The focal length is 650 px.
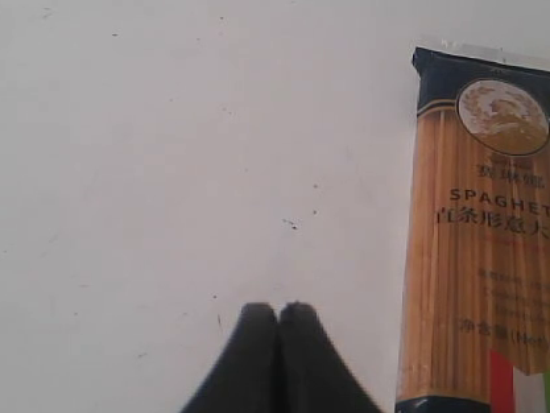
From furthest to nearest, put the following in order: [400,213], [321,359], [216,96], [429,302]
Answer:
[216,96] → [400,213] → [429,302] → [321,359]

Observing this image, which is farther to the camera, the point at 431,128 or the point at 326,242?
the point at 431,128

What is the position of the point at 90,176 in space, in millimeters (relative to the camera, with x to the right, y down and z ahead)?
(-99, -16, 347)

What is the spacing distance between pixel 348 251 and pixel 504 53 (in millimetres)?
202

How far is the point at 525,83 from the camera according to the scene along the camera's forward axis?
0.397 meters

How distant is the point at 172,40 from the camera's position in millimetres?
453

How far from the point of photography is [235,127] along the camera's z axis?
38.8 cm

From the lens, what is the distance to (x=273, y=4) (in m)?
0.504

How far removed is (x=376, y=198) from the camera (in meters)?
0.353

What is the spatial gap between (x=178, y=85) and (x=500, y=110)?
0.647 feet

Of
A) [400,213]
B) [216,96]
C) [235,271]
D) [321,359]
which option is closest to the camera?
[321,359]

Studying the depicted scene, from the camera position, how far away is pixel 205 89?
414mm

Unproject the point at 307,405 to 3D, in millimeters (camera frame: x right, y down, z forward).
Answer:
(4, 25, 83)

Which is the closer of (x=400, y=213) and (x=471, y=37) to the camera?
(x=400, y=213)

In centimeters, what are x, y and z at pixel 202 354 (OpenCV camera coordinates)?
(-3.0, 6.2, 27.6)

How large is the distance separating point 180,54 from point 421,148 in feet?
0.596

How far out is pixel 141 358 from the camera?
27.2 centimetres

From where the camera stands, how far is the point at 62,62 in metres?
0.422

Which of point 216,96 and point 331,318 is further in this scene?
point 216,96

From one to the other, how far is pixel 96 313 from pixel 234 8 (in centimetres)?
29.1

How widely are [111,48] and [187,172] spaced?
0.139 meters

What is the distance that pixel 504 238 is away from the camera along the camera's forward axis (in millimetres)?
299
